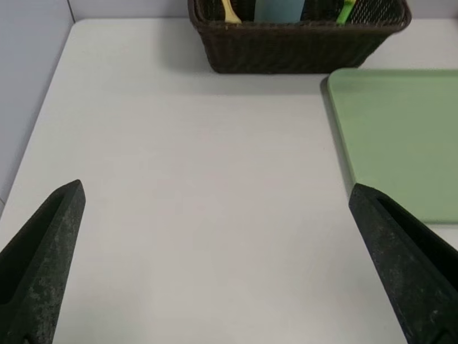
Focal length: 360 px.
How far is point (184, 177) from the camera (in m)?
0.455
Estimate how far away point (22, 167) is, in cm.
47.1
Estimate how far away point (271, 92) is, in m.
0.539
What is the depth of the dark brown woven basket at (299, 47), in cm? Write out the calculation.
Real size ≈ 24.7 cm
Edge pixels: (200, 37), (388, 37)
Size in pixels = 388 - 200 = 188 px
Depth = focal length × real size / size in pixels = 360 × 24.7 / 188 = 47.3 cm
